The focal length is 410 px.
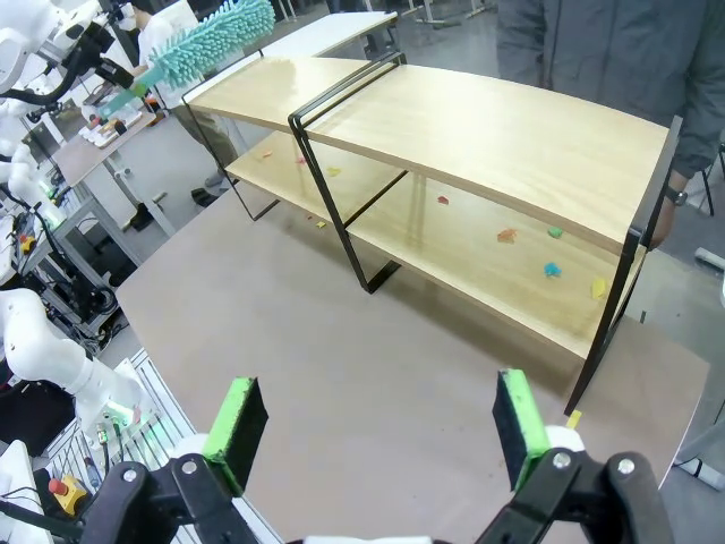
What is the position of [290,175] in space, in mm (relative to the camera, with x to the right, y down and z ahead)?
(-141, -203, 767)

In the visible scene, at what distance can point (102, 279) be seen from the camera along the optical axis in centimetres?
205.0

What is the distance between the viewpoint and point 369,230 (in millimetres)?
605

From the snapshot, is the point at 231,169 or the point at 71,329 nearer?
the point at 231,169

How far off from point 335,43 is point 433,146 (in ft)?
5.152

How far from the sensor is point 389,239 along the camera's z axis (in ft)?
1.912

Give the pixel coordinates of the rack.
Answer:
[487,126]

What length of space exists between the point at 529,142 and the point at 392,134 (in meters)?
0.147

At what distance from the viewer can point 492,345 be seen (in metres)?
0.607

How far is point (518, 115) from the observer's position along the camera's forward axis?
39.2cm

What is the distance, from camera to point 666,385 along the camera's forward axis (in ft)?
1.537

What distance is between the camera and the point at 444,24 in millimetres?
3575

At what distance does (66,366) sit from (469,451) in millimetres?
804

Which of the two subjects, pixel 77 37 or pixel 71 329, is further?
pixel 71 329

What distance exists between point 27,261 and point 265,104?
192.2cm

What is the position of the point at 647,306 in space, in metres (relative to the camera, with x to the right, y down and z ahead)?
(1.171, 0.109, 1.405)

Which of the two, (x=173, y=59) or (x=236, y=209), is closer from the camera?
(x=173, y=59)

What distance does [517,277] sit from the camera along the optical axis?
1.584 ft
